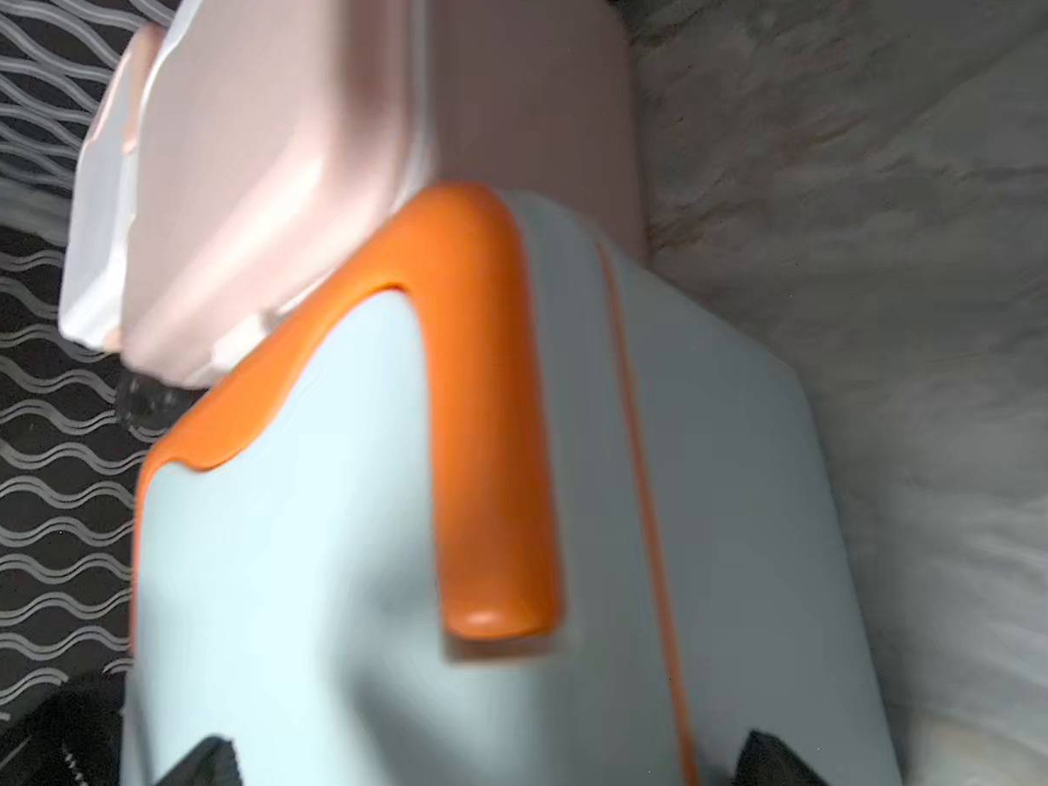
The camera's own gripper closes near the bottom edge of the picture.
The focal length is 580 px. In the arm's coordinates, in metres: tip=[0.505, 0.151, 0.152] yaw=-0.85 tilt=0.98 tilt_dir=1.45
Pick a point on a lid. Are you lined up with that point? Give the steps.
Lid: pixel (281, 137)
Going straight down, the gripper lands at: (497, 773)
Offset right in the picture ≈ -0.068 m
Offset up in the picture ≈ 0.139 m
Picture right, in the arm's axes = (cos(yaw), sin(yaw)) = (cos(-0.85), sin(-0.85)) = (0.660, -0.751)
Picture up, in the arm's axes = (-sin(yaw), cos(yaw)) = (0.751, 0.660)
Move = offset right × picture right + offset up × picture up = -0.068 × (0.660, -0.751) + 0.139 × (0.751, 0.660) = (0.060, 0.143) m
Target = tip + move = (0.505, 0.151) + (0.060, 0.143) = (0.565, 0.294) m
Length of the move = √(0.060² + 0.143²) = 0.155 m
Lined up (within 0.02 m)? 0.155 ≥ 0.02, so no
